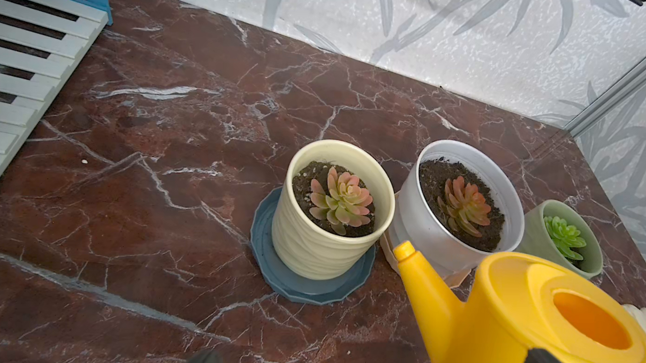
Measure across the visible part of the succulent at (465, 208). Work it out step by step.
Real size: about 5.7 cm
Edge pixels: (444, 194), (489, 224)
Size in pixels = sqrt((489 - 444)^2 + (224 - 194)^2) = 54 px
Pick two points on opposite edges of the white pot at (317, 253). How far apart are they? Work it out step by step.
Real size: about 12.8 cm
Edge pixels: (315, 279), (354, 146)
Size in pixels = sqrt((354 - 315)^2 + (279 - 146)^2) = 139 px
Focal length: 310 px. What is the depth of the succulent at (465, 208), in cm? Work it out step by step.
Distance from the camera = focal length * real size / size in pixels = 310 * 5.7 / 54 = 32.7 cm
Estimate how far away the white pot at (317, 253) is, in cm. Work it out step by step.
Distance from the camera = focal length * real size / size in pixels = 310 * 12.8 / 139 = 28.5 cm
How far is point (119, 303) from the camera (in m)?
0.25
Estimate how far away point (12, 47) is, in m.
0.31
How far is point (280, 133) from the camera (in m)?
0.41
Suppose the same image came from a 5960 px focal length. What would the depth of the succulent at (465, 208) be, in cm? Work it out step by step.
Distance from the camera = focal length * real size / size in pixels = 5960 * 5.7 / 54 = 629.1 cm
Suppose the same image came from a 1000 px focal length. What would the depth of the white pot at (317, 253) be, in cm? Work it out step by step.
Distance from the camera = focal length * real size / size in pixels = 1000 * 12.8 / 139 = 92.1 cm
